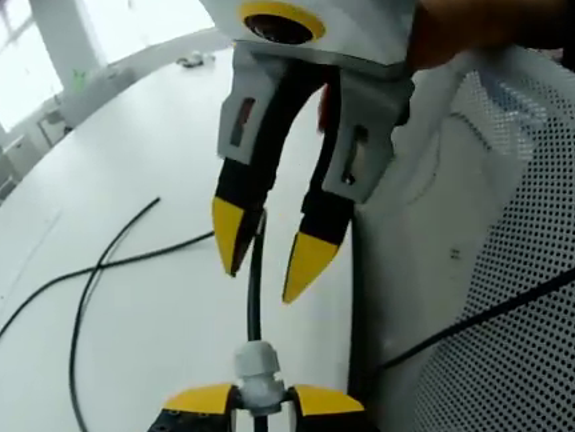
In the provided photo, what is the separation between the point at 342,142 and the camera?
0.123m

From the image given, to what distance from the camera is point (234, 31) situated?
98 mm

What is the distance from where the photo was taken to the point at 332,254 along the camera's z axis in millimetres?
136

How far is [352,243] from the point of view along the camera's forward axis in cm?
29.3

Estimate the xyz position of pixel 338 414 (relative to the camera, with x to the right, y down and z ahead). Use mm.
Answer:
(18, 63, 75)

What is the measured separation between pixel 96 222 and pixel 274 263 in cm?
33.0

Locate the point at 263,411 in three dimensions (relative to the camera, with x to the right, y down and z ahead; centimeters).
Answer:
(-0.8, 8.0, 9.6)

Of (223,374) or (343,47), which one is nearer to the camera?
(343,47)

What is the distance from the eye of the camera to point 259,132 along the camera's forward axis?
136 mm

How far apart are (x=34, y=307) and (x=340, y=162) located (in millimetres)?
462

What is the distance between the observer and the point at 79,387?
19.6 cm

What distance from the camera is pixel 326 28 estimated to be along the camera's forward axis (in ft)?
0.252

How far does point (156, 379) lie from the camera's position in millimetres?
206

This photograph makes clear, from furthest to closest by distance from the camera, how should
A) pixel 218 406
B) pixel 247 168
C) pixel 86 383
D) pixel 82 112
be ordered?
1. pixel 82 112
2. pixel 86 383
3. pixel 247 168
4. pixel 218 406

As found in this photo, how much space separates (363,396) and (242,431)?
0.329 feet

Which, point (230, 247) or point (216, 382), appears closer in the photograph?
point (230, 247)

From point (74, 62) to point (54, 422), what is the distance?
3.080m

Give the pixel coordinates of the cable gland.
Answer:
(260, 378)
